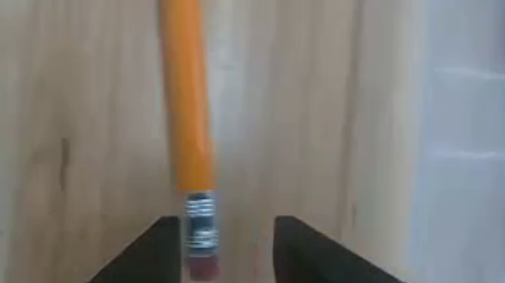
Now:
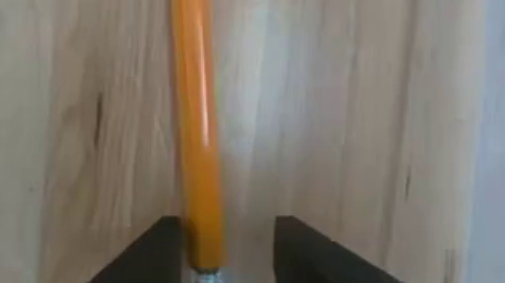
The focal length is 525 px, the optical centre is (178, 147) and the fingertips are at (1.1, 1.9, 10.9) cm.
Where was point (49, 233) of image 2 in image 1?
[16, 275]
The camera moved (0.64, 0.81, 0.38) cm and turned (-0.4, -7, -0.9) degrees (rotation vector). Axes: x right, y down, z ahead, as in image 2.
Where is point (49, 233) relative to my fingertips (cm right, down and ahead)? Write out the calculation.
In image 1: (16, 275)
Lens distortion: small
Corrected for the turn = (16, 275) rotated by (0.4, 7, 0.9) degrees = (82, 265)
Disparity in x = 82 - 49 = 33 px
Pixels from centre = 82 - 178 = -96 px
Depth = (focal length × move right - pixels from centre × move ahead) / disparity = (525 × 0.64 - (-96) × 0.38) / 33 = (336 - (-36.48)) / 33 = 372.48 / 33 = 11.3 cm
Right of the camera = (x - centre x) × depth / focal length = (49 - 178) × 11.3 / 525 = -2.8 cm
Down from the camera = (y - centre y) × depth / focal length = (233 - 147) × 11.3 / 525 = 1.9 cm
From the fingertips = (right, down, depth) - fingertips = (-2.8, 1.9, 11.3) - (1.1, 1.9, 10.9) = (-3.9, 0.0, 0.4) cm
Would closing now pinch that exact spot? maybe
